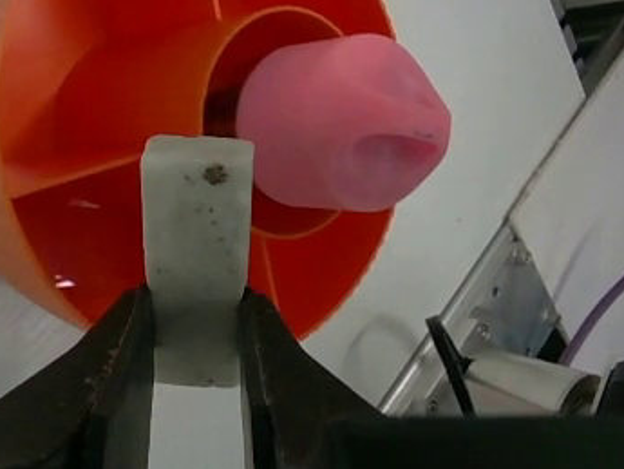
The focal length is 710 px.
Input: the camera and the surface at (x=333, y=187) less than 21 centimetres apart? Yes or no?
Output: Yes
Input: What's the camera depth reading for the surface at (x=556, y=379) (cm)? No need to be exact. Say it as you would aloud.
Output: Forty centimetres
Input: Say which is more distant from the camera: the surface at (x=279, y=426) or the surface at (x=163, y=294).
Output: The surface at (x=163, y=294)
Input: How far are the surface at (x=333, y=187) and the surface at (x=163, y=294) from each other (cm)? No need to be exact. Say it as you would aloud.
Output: Five centimetres
